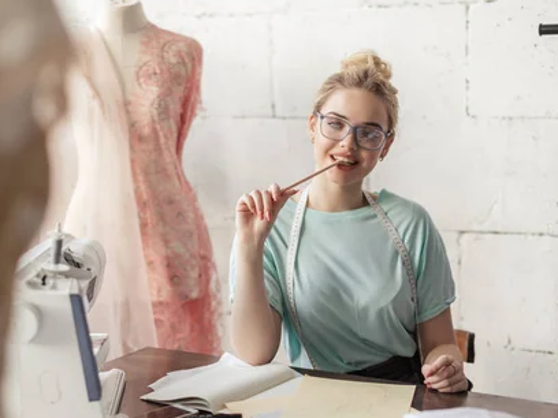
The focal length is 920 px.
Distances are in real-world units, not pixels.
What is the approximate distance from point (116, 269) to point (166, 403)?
3.16 feet

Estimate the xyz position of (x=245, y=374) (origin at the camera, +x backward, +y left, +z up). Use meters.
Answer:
(-1.66, 0.06, -0.30)

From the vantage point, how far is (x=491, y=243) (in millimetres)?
2700

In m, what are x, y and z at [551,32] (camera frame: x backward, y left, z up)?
(-2.10, -0.62, 0.40)

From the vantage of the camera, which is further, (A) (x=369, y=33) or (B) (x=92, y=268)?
(A) (x=369, y=33)

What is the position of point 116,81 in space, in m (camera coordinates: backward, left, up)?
(-2.48, 0.44, 0.35)

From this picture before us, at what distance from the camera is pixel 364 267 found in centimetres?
204

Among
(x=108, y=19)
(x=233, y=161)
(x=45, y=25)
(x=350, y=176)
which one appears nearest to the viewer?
(x=45, y=25)

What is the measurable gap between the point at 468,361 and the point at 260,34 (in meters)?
1.25

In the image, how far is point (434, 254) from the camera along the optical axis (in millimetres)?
2075

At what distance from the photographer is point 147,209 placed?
2517 mm

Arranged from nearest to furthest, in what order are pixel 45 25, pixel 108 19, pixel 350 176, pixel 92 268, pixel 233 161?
pixel 45 25 < pixel 92 268 < pixel 350 176 < pixel 108 19 < pixel 233 161

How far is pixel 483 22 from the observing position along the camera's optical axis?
103 inches

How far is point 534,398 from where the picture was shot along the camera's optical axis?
2744 millimetres

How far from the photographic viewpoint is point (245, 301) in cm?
189

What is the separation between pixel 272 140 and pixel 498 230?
2.48ft

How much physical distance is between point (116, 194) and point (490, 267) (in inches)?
43.6

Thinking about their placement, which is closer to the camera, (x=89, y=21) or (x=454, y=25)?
(x=454, y=25)

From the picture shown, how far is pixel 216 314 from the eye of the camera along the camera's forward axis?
2.66 m

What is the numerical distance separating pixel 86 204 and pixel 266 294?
0.75 metres

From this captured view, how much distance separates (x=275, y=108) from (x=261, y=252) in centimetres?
111

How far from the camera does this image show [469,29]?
8.65ft
